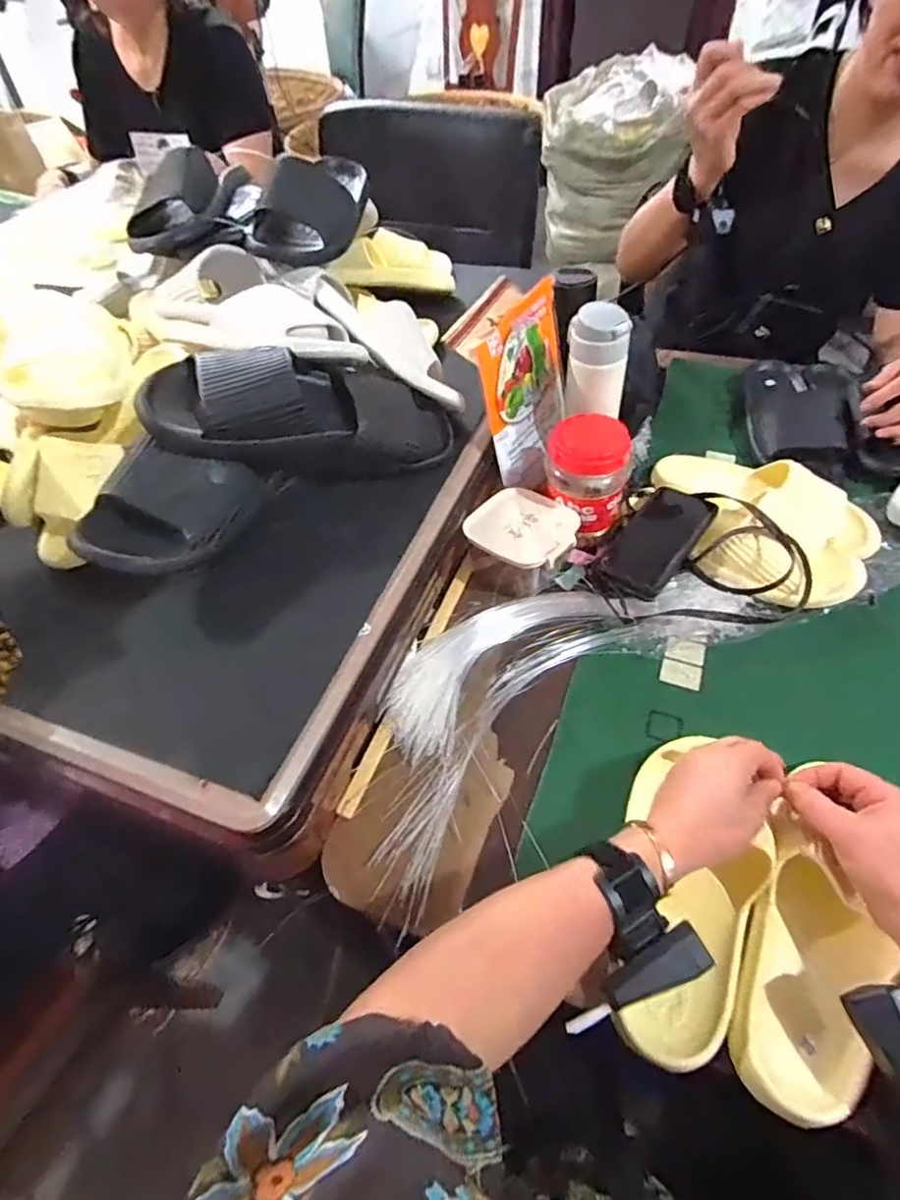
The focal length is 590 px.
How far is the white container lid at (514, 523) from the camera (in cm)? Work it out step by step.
Edges: (474, 511), (569, 551)
True size ~ 11.6 cm
Size in pixels = sqrt((569 - 474)**2 + (551 - 511)**2) = 103 px
Depth = focal length * true size / size in pixels = 590 * 11.6 / 103 = 66.4 cm
